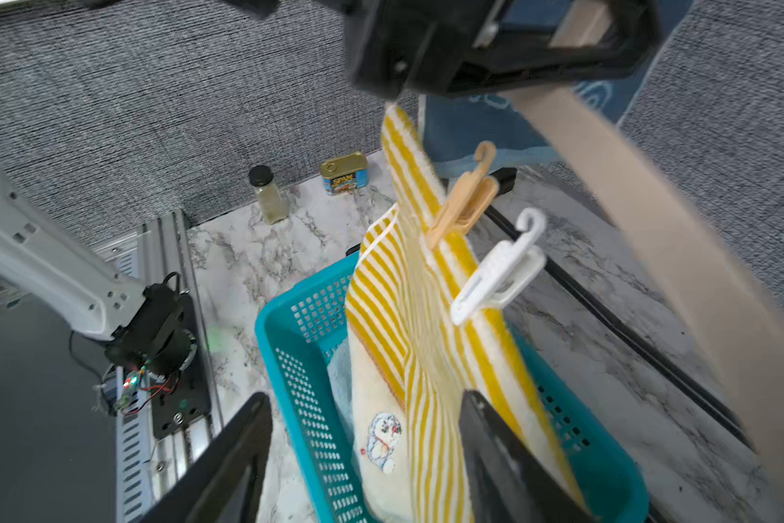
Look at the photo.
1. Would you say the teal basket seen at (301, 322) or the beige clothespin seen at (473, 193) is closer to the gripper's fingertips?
beige clothespin
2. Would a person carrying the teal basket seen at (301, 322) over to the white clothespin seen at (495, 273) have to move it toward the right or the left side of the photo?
right
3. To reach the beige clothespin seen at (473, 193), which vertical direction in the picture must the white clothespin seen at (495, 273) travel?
up
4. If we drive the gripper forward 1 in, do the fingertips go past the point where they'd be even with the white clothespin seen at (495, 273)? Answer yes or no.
no
